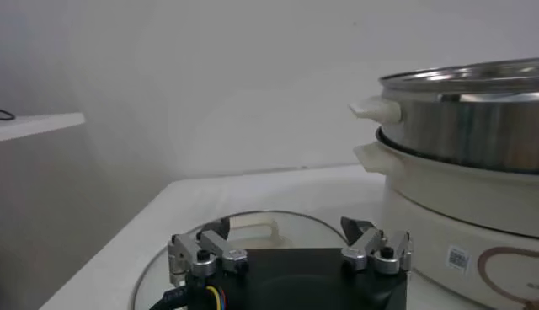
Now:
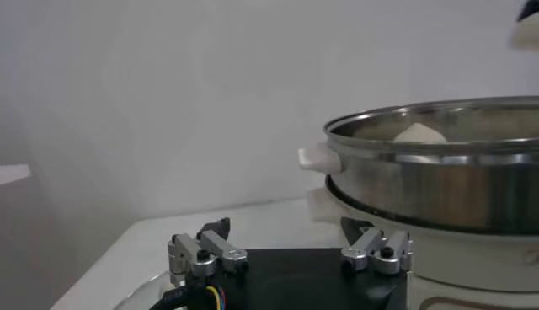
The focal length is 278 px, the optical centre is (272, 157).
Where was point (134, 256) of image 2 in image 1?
[175, 208]
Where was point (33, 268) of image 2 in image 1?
[80, 217]
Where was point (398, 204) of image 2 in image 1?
[464, 148]
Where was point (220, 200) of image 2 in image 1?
[254, 164]
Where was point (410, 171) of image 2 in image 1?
[479, 112]
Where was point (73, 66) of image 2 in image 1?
[119, 23]
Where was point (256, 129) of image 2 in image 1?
[294, 93]
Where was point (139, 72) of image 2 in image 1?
[182, 31]
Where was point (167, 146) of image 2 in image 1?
[205, 108]
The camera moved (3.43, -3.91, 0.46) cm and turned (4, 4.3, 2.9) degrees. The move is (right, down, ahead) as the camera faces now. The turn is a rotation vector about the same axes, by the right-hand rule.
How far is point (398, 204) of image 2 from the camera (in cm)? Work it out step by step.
Match in image 1: (464, 148)
Lens distortion: small
With the camera's turn undone = (464, 148) rotated by (-4, -4.3, -2.9) degrees = (434, 159)
Shift in y = 159 - 204 = -45 px
Pixels from centre = 159 - 157 = 2 px
Depth = (focal length * move down - pixels from centre * move ahead) / shift = (278 * (-3.91) - 2 * 0.46) / (-45) = (-1086.98 - 0.92) / (-45) = -1087.9 / (-45) = 24.2 cm
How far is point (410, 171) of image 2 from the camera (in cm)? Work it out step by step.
Match in image 1: (479, 112)
Lens distortion: small
With the camera's turn undone = (479, 112) rotated by (-4, -4.3, -2.9) degrees = (445, 124)
Shift in y = 124 - 171 = -47 px
Pixels from centre = 124 - 157 = -33 px
Depth = (focal length * move down - pixels from centre * move ahead) / shift = (278 * (-3.91) - (-33) * 0.46) / (-47) = (-1086.98 - (-15.18)) / (-47) = -1071.8 / (-47) = 22.8 cm
